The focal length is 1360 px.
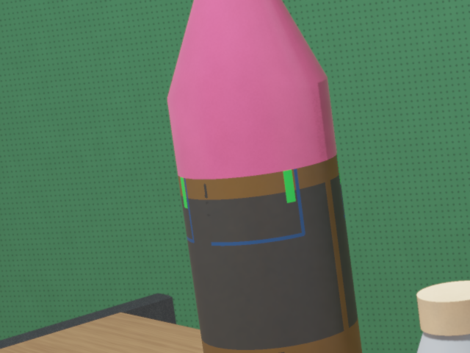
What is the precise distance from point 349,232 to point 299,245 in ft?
8.169

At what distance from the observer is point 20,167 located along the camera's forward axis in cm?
347.1

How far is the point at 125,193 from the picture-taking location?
10.972 ft

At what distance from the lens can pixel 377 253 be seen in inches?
120.90

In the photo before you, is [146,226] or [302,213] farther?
[146,226]

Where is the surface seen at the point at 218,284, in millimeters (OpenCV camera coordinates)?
(-8, 50, 624)

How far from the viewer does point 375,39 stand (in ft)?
9.757

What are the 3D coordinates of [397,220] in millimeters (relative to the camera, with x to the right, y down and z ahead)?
(363, 99, 3033)

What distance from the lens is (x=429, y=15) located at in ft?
9.541

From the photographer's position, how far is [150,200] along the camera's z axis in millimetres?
3315

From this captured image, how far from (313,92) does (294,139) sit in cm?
2.4

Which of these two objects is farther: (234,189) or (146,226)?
(146,226)

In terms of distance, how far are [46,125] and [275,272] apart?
9.332 feet

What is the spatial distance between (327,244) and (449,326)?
0.410 feet

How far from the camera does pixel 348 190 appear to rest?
3.073m

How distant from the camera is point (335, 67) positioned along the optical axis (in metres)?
3.029

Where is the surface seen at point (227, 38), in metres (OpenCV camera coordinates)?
(-0.003, -0.062, 0.610)

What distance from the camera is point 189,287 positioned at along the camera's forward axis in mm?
3312

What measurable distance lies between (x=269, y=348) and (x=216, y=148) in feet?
0.310

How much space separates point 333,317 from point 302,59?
11.9 centimetres
